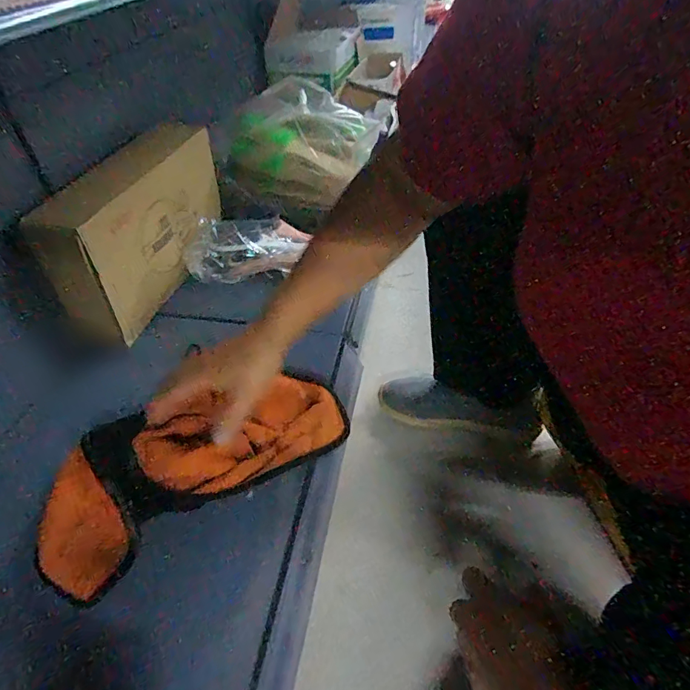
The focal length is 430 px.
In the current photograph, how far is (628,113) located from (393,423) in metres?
0.483

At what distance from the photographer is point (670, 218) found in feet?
1.607

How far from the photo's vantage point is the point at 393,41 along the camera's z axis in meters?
1.369

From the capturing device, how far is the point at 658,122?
45.9cm

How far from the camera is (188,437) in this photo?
1.432ft

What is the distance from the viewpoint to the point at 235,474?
1.324 ft

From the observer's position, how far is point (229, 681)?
1.056 ft

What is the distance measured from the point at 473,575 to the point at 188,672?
346 mm

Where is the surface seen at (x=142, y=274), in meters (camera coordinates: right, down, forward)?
(-0.268, -0.093, 0.561)

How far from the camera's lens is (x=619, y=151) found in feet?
1.584

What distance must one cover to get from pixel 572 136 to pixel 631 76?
0.069 metres

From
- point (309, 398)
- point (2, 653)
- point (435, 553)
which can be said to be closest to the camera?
point (2, 653)

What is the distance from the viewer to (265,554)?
384 millimetres

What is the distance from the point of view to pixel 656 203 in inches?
19.39

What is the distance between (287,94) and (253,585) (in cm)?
73.8

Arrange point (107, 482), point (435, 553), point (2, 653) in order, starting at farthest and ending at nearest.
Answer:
point (435, 553) → point (107, 482) → point (2, 653)

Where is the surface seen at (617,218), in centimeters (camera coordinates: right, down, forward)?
(31.6, -14.7, 51.2)

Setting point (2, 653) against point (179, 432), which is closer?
point (2, 653)

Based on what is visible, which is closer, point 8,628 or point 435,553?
point 8,628

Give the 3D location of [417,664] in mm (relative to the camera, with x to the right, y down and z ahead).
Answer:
(77, 347, 473)

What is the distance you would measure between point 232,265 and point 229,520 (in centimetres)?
35.1

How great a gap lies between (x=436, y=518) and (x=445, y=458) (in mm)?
87

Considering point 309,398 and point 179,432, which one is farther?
point 309,398
